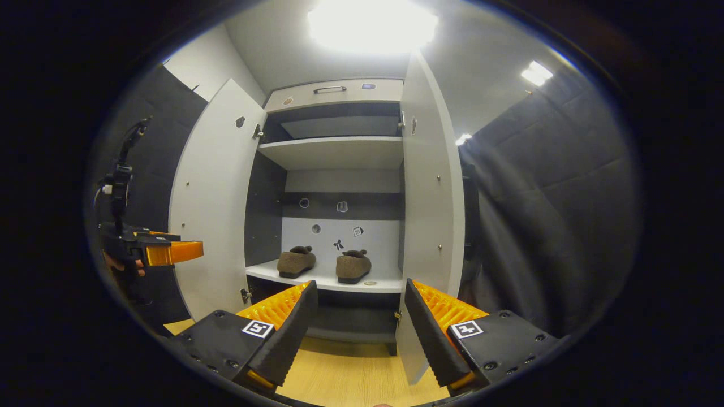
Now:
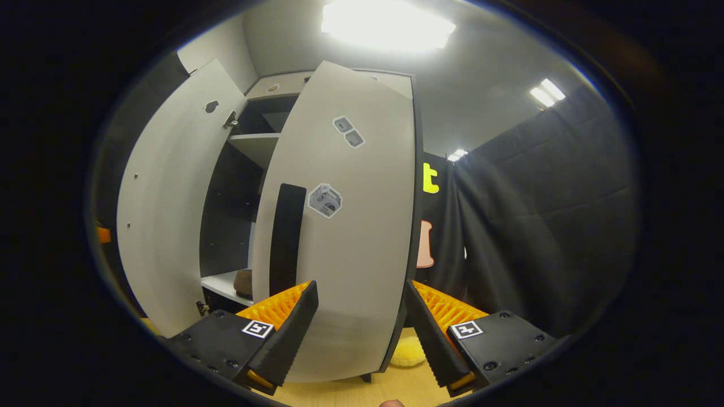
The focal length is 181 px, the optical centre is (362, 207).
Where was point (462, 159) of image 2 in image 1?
[466, 144]
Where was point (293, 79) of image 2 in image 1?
[303, 91]
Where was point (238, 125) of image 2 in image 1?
[264, 135]
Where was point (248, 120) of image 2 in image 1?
[270, 130]
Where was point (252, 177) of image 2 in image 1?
[279, 179]
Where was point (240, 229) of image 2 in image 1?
[274, 224]
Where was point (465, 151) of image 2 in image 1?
[468, 135]
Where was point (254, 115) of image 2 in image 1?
[274, 125]
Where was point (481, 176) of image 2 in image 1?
[484, 158]
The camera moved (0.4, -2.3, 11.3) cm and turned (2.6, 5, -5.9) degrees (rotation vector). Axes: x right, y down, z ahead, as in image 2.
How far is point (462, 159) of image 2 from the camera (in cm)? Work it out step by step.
In image 1: (466, 144)
Lens distortion: too large to triangulate
Depth by eye ≈ 126.2 cm
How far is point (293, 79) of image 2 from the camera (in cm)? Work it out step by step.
In image 1: (303, 91)
Lens distortion: too large to triangulate
Depth by eye ≈ 38.6 cm
